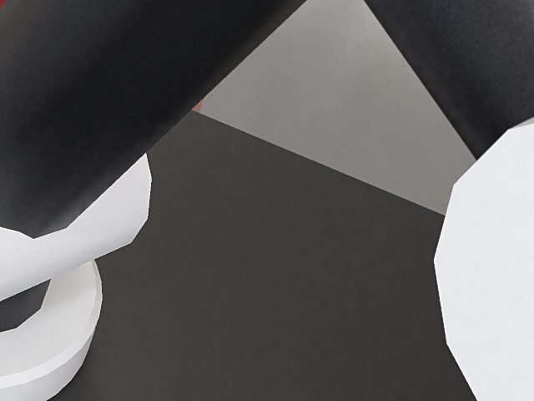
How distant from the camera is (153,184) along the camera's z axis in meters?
0.748

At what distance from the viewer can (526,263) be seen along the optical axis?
11.34 inches

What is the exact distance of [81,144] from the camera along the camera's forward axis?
453 millimetres

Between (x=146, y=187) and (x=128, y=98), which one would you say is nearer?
(x=128, y=98)

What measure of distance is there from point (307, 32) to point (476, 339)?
1.865m

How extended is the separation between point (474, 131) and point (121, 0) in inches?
5.30

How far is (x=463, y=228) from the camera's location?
299 mm

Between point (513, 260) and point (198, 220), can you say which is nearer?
point (513, 260)

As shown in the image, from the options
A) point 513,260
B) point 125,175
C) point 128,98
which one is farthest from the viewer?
point 125,175

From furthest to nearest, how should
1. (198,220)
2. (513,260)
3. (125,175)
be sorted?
(198,220), (125,175), (513,260)

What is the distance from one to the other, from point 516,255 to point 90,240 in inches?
12.06

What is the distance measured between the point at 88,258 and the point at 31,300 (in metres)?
0.038

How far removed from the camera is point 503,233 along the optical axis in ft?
0.952

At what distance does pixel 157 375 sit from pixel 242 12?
0.311m

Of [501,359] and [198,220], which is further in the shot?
[198,220]

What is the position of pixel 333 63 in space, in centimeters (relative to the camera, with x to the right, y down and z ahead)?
(11.6, -23.8, 209.8)

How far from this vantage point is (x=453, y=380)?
70.8 centimetres

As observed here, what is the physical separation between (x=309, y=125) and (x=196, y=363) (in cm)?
132.0

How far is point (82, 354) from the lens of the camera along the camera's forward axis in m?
0.616

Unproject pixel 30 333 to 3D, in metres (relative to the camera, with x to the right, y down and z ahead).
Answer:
(-0.117, 0.066, 0.596)

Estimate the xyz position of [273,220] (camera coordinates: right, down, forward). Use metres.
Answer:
(0.004, 0.012, 0.757)

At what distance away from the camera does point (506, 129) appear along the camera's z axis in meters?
0.299

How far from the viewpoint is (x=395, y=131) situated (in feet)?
6.613
